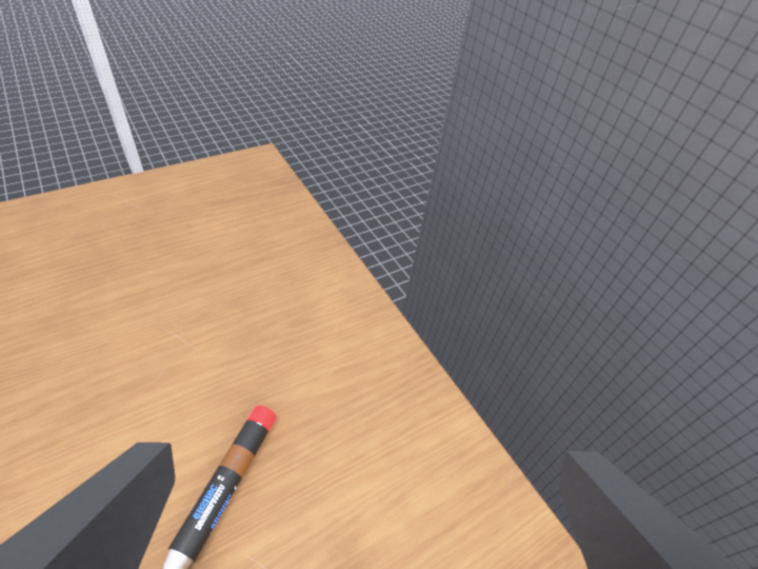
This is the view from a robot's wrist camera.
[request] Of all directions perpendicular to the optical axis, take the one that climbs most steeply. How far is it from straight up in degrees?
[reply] ~48°
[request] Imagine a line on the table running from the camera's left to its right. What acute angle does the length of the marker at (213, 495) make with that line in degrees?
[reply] ~70°
